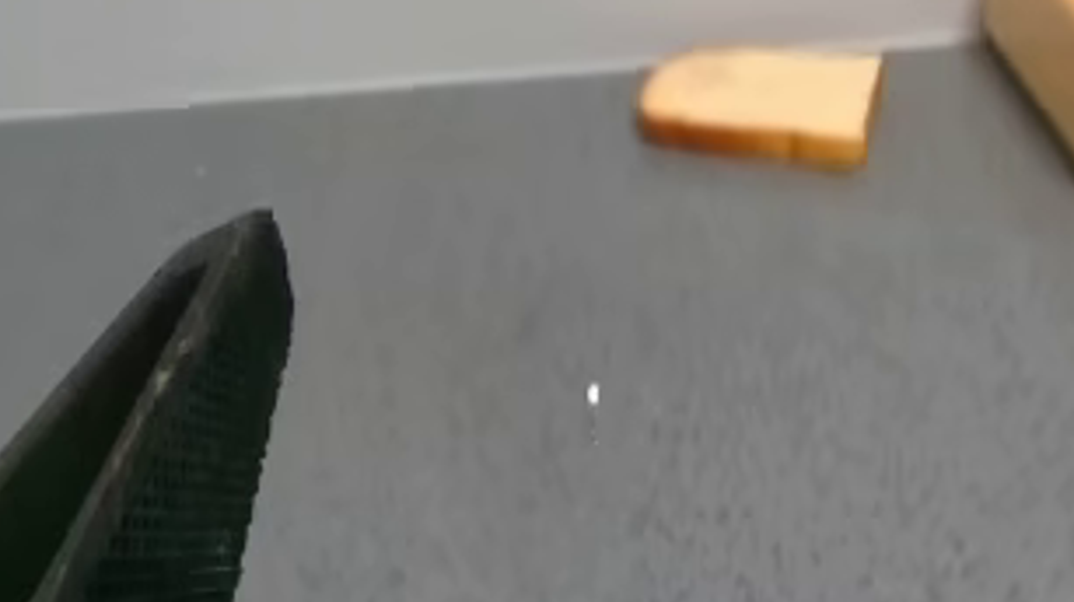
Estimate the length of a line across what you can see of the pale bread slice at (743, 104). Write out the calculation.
Actual size: about 12.8 cm
Edges: (642, 97), (872, 113)
Apparent size = sqrt((872 - 642)^2 + (113 - 97)^2) = 231 px
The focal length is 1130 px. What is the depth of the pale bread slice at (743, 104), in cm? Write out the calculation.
Distance from the camera = focal length * actual size / apparent size = 1130 * 12.8 / 231 = 62.6 cm
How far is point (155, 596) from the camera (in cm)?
8.4
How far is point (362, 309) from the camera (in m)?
0.53
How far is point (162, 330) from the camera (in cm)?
9.7
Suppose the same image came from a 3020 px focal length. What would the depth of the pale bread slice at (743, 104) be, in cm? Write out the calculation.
Distance from the camera = focal length * actual size / apparent size = 3020 * 12.8 / 231 = 167.3 cm
